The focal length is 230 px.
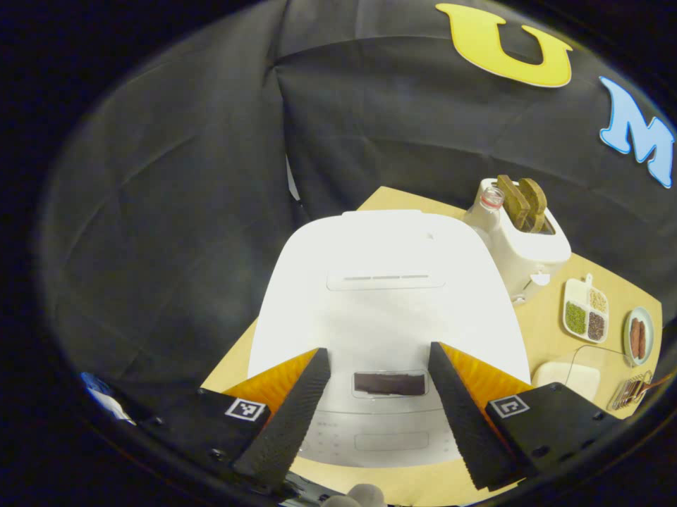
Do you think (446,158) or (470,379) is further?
(446,158)

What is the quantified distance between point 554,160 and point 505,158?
0.122 m

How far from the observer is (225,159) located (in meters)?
0.513

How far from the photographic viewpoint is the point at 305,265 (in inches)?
8.73

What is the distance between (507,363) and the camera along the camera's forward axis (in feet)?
0.366

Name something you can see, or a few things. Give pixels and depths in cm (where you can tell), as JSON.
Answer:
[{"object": "white toaster-like box", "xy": [530, 246]}, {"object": "white rice cooker", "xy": [388, 282], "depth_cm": 19.0}, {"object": "small bottle", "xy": [488, 204]}]

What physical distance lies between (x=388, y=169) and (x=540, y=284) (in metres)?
0.456

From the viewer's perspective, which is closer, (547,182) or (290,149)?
(547,182)

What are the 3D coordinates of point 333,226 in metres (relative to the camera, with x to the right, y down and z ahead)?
(-0.007, -0.035, 0.258)

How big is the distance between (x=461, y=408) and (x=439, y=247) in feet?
0.574

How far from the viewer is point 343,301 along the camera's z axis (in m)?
0.185

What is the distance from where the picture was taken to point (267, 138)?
22.64 inches

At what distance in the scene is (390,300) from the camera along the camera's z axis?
0.582 ft

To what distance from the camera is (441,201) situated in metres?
0.526

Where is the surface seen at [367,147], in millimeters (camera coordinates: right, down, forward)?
(62, -302, 503)

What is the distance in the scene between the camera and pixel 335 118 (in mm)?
472

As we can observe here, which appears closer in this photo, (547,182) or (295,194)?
(547,182)

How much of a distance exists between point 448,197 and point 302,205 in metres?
0.514
